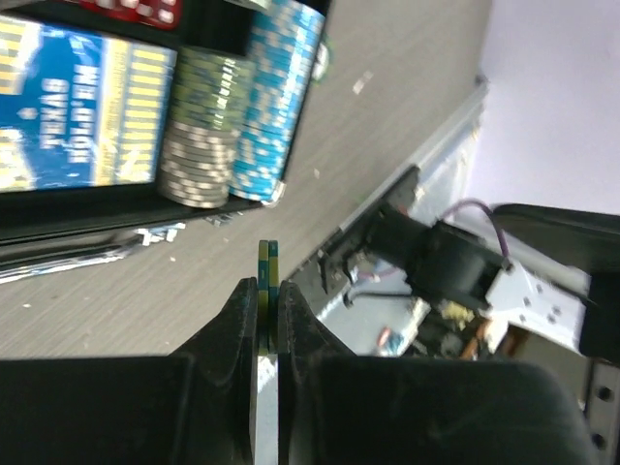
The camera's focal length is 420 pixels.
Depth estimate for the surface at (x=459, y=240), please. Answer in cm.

44.4 centimetres

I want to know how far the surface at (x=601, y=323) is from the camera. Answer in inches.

7.7 inches

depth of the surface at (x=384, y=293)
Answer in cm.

70.9 centimetres

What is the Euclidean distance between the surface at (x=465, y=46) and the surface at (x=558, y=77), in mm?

154 millimetres

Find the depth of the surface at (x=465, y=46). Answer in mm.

531 millimetres

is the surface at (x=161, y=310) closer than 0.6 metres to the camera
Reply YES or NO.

YES

